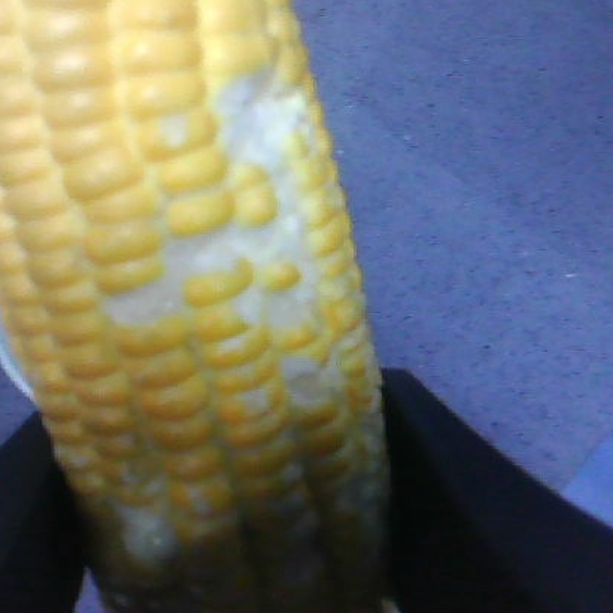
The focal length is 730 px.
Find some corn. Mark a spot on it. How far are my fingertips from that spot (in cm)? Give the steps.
Where the fingertips would meet: pixel (229, 425), depth: about 12.0 cm
Corn: pixel (137, 142), depth: about 7.7 cm
Forward = object depth - fingertip depth = 7.7 - 12.0 = -4.3 cm
Right of the fingertips: about -1.0 cm
Down from the fingertips: about -4.0 cm
Total distance = sqrt(forward^2 + right^2 + down^2) = sqrt((-4.3)^2 + (-1.0)^2 + (-4.0)^2) = 6.0 cm
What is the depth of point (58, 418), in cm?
8.8
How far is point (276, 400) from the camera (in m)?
0.086
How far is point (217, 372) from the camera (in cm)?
8.4
